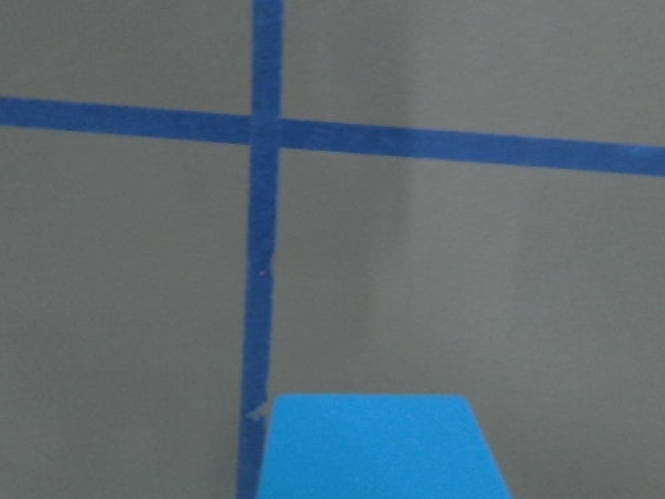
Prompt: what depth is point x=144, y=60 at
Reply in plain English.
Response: It's roughly 199 mm from the lens.

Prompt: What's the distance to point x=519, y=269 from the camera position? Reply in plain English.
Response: Close to 216 mm.

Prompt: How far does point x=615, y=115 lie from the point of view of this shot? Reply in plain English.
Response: About 202 mm.

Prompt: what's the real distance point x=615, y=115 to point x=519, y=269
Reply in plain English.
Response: About 60 mm.

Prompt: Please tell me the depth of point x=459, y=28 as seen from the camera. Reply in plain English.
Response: Depth: 196 mm.

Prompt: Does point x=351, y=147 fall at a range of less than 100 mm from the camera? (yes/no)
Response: No

